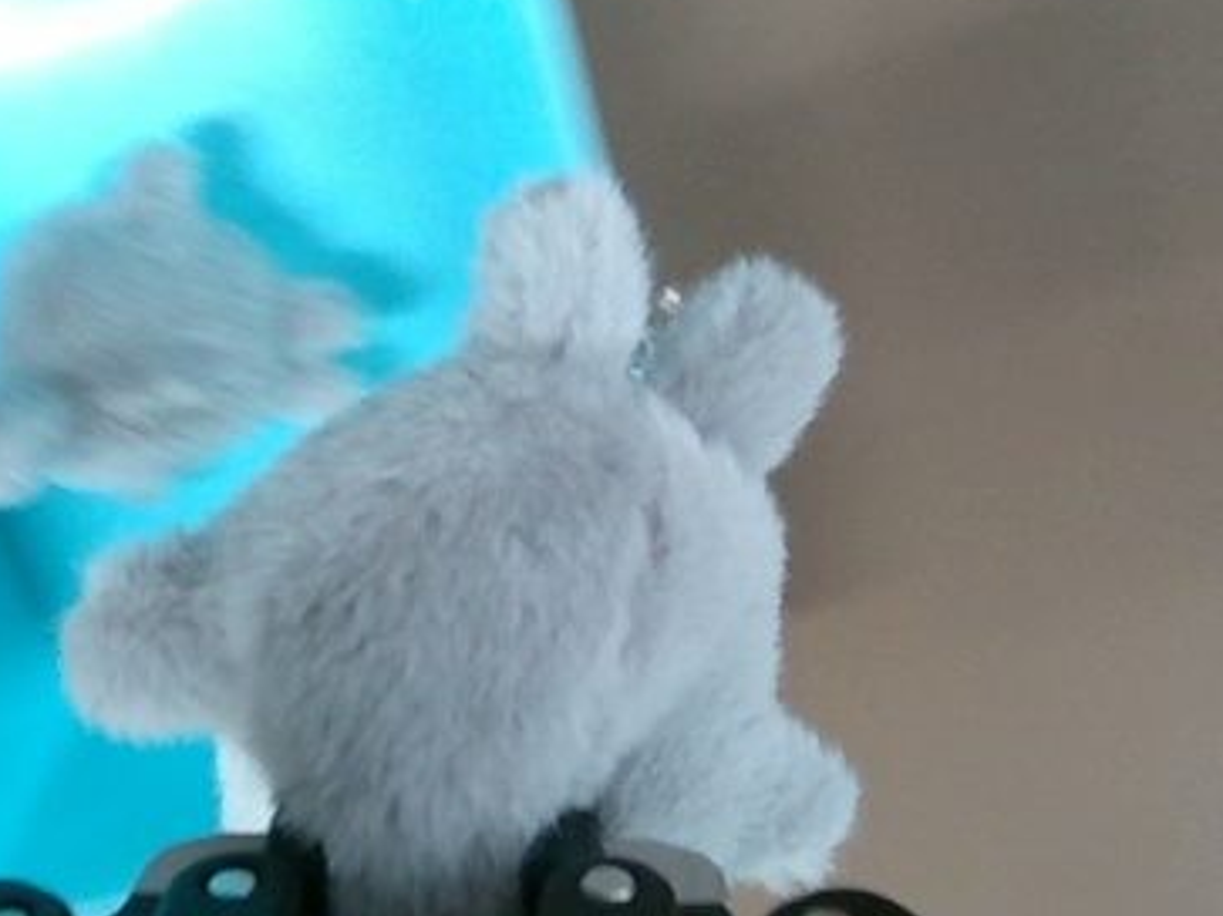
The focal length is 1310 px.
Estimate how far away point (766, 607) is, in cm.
16.4
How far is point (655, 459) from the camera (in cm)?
15.7
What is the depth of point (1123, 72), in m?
0.391
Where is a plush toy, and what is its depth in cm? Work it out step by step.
Location: (153, 335)
Opposite edges: (65, 210), (184, 470)
Span in the image = √((184 − 65)² + (470 − 210)²) = 286 px
True span ≈ 8.0 cm
Depth = focal length × true span ÷ span in the image = 1310 × 8.0 ÷ 286 = 36.6 cm
